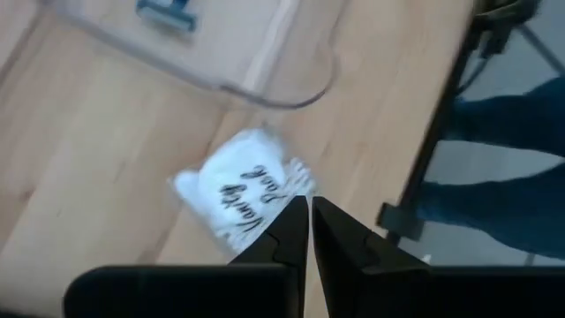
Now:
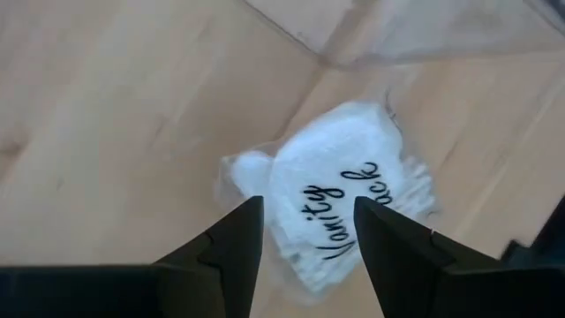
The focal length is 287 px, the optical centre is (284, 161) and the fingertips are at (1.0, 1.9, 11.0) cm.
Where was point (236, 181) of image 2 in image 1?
[178, 191]
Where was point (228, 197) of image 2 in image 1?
[175, 201]
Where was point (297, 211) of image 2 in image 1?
[219, 203]
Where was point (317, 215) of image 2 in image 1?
[232, 203]
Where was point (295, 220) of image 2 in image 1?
[218, 209]
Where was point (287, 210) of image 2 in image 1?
[212, 204]
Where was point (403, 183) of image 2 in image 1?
[285, 175]
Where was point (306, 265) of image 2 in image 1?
[234, 239]
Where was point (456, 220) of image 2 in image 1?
[340, 194]
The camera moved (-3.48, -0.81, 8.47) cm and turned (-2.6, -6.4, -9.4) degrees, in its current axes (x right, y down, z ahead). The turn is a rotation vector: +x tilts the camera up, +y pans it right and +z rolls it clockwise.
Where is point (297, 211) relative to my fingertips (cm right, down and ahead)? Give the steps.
Match in image 1: (219, 203)
Lens distortion: small
Corrected for the turn = (219, 203) rotated by (2.6, 6.4, 9.4) degrees = (247, 181)
Parallax in x = 247 - 297 = -50 px
Pixels from centre = 247 - 284 = -37 px
Depth = (focal length × move right - pixels from centre × move ahead) / parallax = (287 × (-3.48) - (-37) × 8.47) / (-50) = (-998.76 - (-313.39)) / (-50) = -685.37 / (-50) = 13.7 cm
Right of the camera = (x - centre x) × depth / focal length = (297 - 284) × 13.7 / 287 = 0.6 cm
Down from the camera = (y - centre y) × depth / focal length = (211 - 161) × 13.7 / 287 = 2.4 cm
From the fingertips = (right, down, depth) - fingertips = (0.6, 2.4, 13.7) - (1.0, 1.9, 11.0) = (-0.4, 0.5, 2.7) cm
If I closed now, would that point be between the fingertips? no
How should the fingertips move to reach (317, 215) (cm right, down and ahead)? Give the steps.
Match in image 1: (232, 203)
Lens distortion: small
Corrected for the turn = (232, 203) rotated by (2.6, 6.4, 9.4) degrees = (260, 183)
Parallax in x = 260 - 317 = -57 px
Pixels from centre = 260 - 284 = -24 px
Depth = (focal length × move right - pixels from centre × move ahead) / parallax = (287 × (-3.48) - (-24) × 8.47) / (-57) = (-998.76 - (-203.28)) / (-57) = -795.48 / (-57) = 14.0 cm
Right of the camera = (x - centre x) × depth / focal length = (317 - 284) × 14.0 / 287 = 1.6 cm
Down from the camera = (y - centre y) × depth / focal length = (215 - 161) × 14.0 / 287 = 2.6 cm
From the fingertips = (right, down, depth) - fingertips = (1.6, 2.6, 14.0) - (1.0, 1.9, 11.0) = (0.6, 0.7, 3.0) cm
If I closed now, would that point be between the fingertips? no
